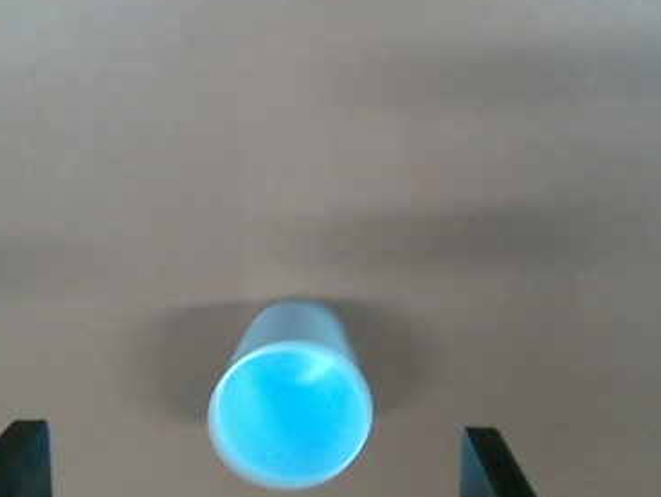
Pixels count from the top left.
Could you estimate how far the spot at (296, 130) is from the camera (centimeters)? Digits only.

38.3

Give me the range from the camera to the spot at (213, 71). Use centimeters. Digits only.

37.0

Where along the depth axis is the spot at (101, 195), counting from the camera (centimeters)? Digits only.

38.7

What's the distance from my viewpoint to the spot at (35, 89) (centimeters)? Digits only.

36.7

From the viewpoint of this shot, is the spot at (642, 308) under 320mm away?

no

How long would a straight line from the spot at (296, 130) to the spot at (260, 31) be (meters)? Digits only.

0.057

